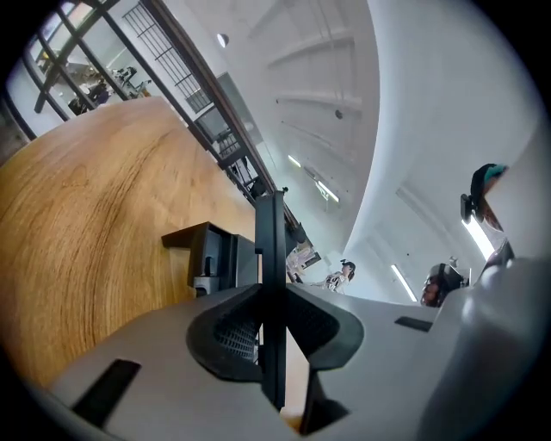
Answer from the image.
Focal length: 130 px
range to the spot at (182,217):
0.205 m
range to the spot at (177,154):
0.257 m
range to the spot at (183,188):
0.242 m
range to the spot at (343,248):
3.191 m
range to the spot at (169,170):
0.210 m
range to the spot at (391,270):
3.131 m
